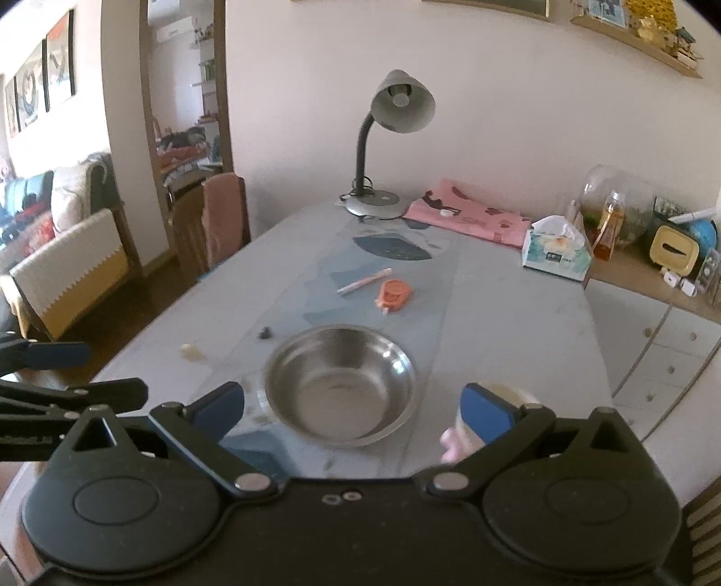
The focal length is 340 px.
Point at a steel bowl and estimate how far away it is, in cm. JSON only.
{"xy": [341, 385], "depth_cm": 45.5}
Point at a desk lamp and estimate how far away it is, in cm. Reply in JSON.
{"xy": [401, 106], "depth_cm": 66.1}
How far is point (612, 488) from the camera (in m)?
0.043
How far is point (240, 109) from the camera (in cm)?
110.3
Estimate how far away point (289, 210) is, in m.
1.301
